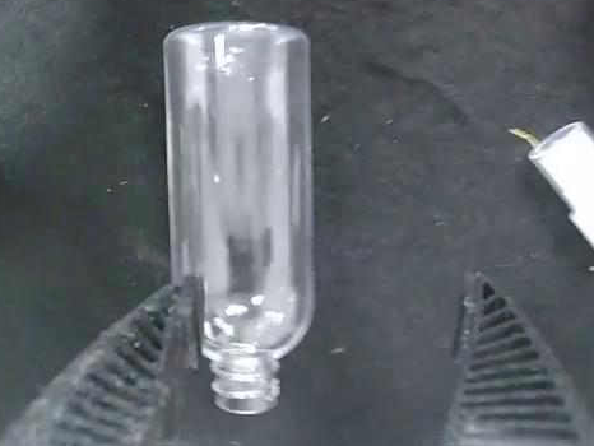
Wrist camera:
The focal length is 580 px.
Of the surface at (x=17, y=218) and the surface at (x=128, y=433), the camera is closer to the surface at (x=128, y=433).
